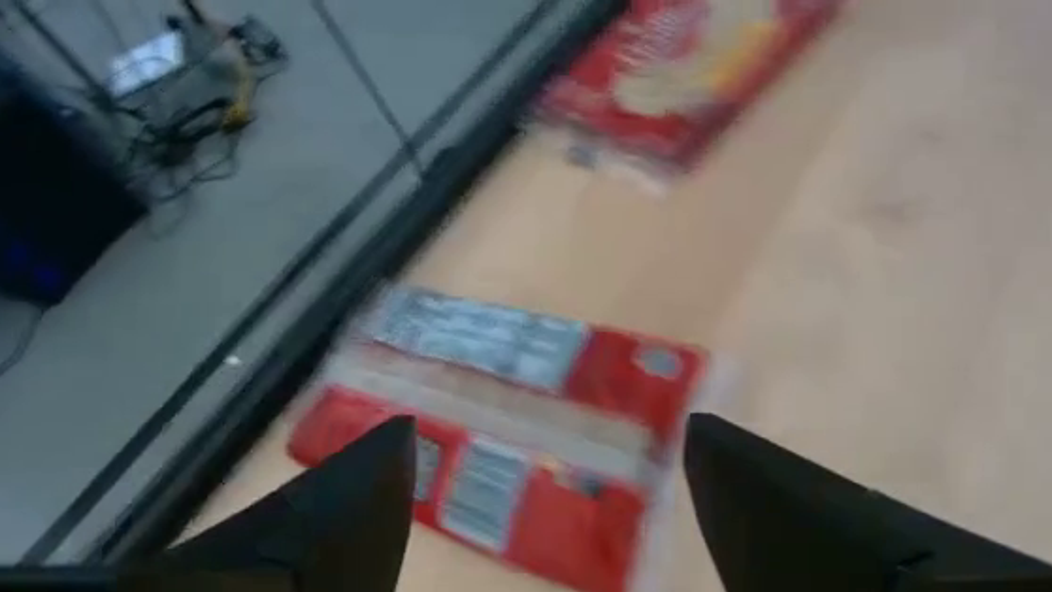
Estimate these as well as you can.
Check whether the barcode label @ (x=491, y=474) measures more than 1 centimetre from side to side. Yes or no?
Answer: yes
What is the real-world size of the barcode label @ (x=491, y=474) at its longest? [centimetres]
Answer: 3.8 centimetres
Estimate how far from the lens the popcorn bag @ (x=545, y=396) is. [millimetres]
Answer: 247 millimetres
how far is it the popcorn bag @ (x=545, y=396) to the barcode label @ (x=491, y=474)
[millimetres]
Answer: 38 millimetres
